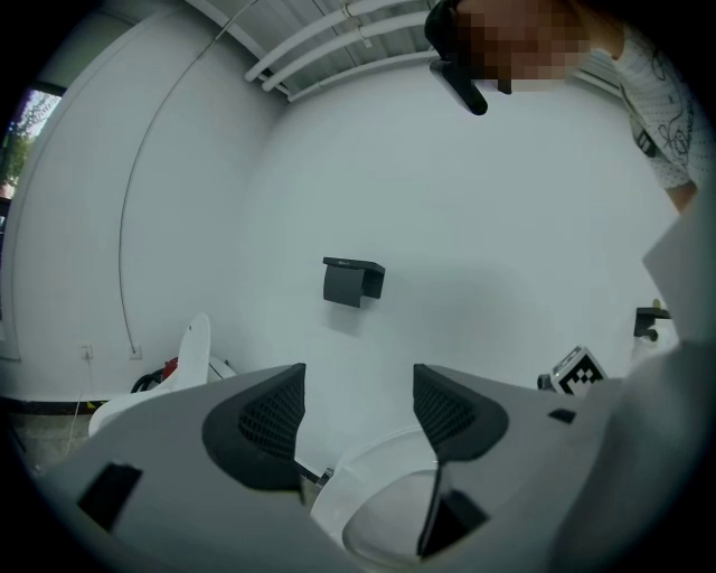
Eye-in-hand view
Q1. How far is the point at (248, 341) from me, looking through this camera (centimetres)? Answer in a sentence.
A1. The scene depth at the point at (248, 341) is 81.2 centimeters.

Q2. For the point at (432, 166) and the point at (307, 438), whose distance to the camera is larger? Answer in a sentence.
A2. Between the point at (432, 166) and the point at (307, 438), the object deeper in the scene is the point at (307, 438).

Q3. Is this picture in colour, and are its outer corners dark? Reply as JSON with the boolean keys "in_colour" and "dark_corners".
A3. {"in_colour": true, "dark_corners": true}

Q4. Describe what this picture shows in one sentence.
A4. A fisheye view past two gripper fingers shows a dark holder mounted on a plain white wall, with curved white objects below, pipes along the ceiling and a person's arm at the upper right.

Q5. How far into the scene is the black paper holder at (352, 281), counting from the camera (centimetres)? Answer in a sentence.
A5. By my estimate, the black paper holder at (352, 281) is 46.9 centimeters from the camera.

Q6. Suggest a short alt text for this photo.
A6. Gripper facing a dark wall-mounted holder

